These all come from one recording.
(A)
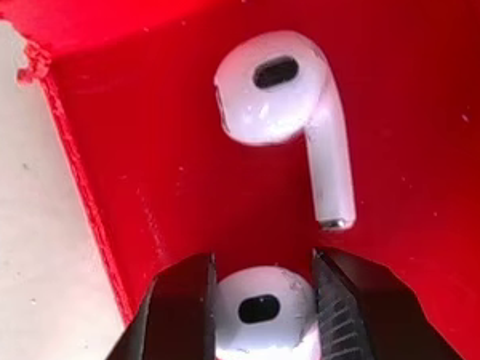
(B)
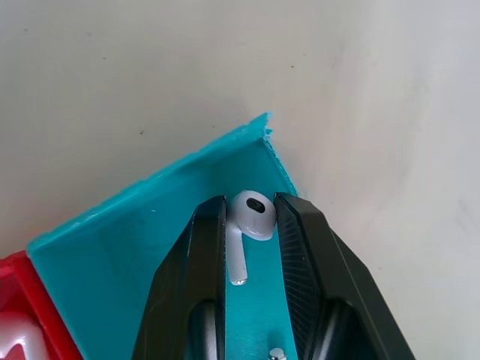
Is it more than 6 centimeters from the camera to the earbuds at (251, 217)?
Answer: Yep
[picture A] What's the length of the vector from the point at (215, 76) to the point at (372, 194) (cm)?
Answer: 3.4 centimeters
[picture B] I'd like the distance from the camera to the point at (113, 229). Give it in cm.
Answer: 10.1 centimeters
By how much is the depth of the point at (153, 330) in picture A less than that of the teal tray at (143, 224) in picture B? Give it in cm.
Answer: 3.2 centimeters
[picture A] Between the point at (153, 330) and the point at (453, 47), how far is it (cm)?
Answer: 7.2 centimeters
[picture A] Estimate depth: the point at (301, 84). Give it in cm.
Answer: 9.8 centimeters
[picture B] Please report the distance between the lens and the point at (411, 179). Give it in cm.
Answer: 11.5 centimeters
